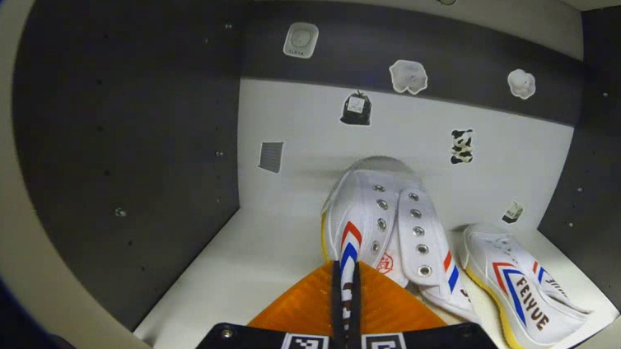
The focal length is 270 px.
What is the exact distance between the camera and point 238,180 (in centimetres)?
34.5

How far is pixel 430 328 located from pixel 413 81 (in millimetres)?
262

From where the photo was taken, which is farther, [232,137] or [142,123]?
[232,137]

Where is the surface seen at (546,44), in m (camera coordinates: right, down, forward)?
(0.303, -0.183, 0.194)

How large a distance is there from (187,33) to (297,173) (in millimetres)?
219

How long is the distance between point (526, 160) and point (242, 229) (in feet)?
1.30

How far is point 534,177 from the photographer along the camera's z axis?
0.905 feet

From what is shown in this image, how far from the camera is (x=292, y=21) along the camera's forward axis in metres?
0.24

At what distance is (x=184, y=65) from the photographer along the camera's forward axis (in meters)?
0.18

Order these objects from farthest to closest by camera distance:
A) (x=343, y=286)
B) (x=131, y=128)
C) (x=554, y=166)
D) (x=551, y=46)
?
(x=554, y=166) > (x=551, y=46) > (x=131, y=128) > (x=343, y=286)

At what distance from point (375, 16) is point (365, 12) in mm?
12

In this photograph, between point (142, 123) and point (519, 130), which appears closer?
point (142, 123)

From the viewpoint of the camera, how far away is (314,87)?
0.27 metres

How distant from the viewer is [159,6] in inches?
4.68

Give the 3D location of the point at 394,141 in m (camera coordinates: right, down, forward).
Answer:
(0.096, -0.042, 0.287)

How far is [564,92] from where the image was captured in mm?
212

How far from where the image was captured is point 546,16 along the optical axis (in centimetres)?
17.6

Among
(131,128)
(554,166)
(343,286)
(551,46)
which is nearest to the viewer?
(343,286)

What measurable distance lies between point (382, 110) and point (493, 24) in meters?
0.19

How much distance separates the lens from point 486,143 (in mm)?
273

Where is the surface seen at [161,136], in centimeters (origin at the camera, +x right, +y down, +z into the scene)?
(-11.5, -2.9, 17.6)

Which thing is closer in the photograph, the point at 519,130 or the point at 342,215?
the point at 342,215

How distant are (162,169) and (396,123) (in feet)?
0.79
